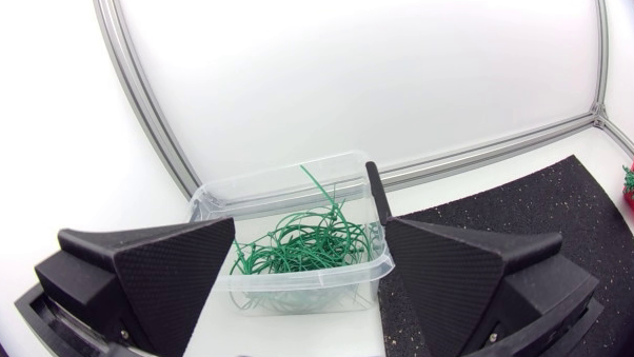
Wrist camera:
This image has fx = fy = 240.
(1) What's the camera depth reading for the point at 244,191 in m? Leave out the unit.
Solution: 0.373
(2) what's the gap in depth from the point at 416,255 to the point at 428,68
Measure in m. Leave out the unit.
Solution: 0.307
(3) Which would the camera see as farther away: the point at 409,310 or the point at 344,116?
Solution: point at 344,116
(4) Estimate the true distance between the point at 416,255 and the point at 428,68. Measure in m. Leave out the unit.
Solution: 0.420
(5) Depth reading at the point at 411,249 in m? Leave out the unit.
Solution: 0.073
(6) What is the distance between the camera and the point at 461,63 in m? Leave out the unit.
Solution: 0.365
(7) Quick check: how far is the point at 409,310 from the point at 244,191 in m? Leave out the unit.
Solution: 0.311
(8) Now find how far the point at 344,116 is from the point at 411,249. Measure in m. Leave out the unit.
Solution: 0.392
